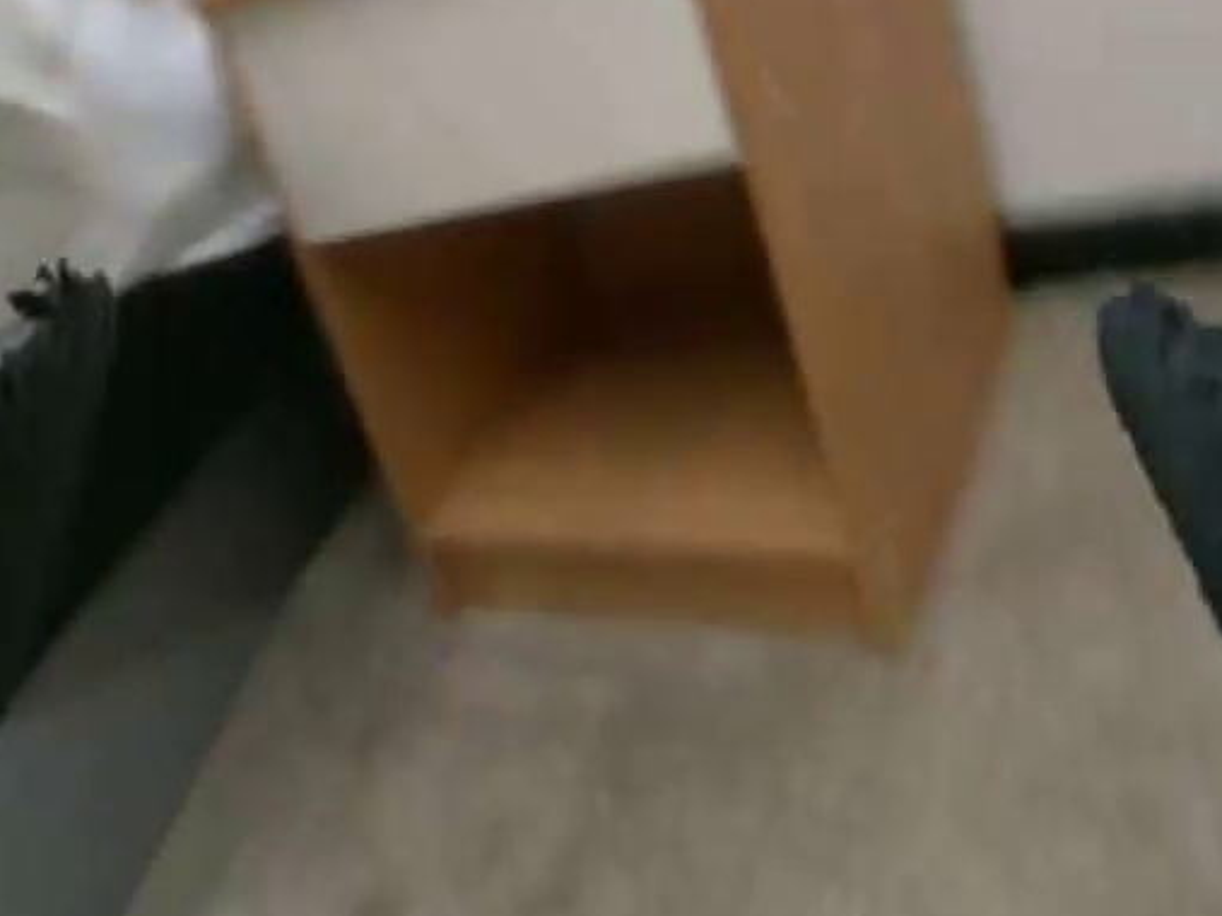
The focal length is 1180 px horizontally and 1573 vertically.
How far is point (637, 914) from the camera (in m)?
0.690
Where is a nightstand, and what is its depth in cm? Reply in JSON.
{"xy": [608, 102], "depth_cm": 67.7}
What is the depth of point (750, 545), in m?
0.770
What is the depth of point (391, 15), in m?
0.741
